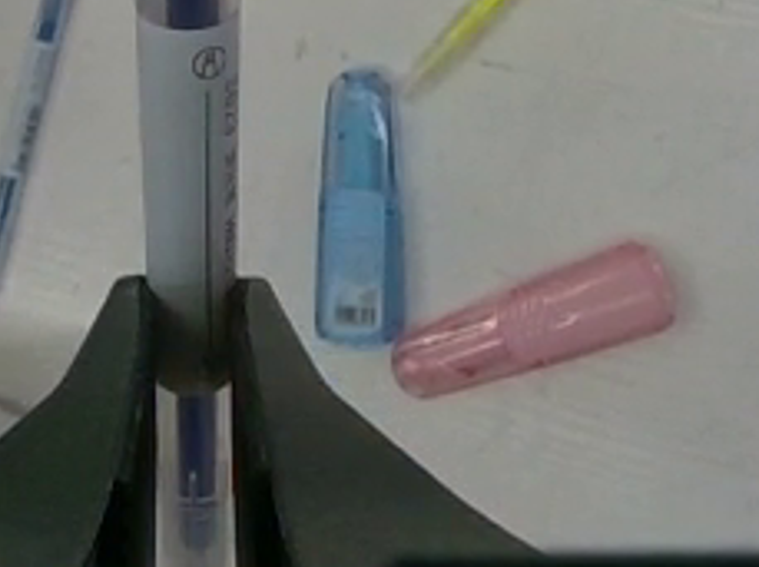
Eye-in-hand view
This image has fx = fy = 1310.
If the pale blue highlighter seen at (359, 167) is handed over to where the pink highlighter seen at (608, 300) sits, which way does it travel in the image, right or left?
Right.
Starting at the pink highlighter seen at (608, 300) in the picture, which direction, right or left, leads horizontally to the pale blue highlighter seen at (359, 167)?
Left.
